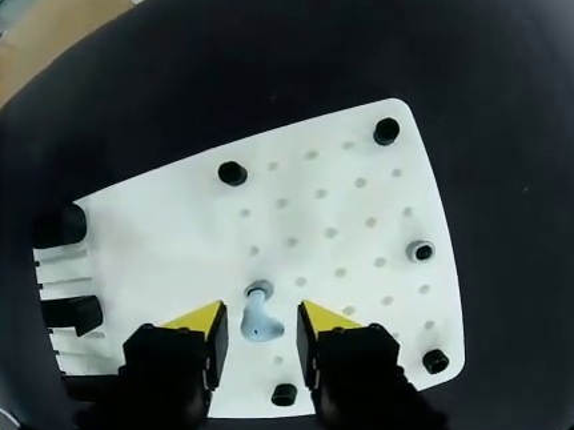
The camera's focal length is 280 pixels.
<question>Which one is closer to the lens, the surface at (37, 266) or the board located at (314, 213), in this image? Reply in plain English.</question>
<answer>Pretty sure it's the board located at (314, 213).</answer>
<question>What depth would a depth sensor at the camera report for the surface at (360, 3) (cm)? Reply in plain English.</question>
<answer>The depth is 14.7 cm.</answer>
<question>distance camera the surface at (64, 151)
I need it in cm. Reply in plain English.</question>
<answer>Roughly 17.9 cm.</answer>
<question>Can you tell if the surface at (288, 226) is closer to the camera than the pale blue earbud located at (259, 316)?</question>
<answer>No</answer>
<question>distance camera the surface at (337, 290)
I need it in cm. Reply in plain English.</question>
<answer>Looks like 13.3 cm.</answer>
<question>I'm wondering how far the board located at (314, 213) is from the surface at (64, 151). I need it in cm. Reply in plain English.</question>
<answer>~21.1 cm</answer>
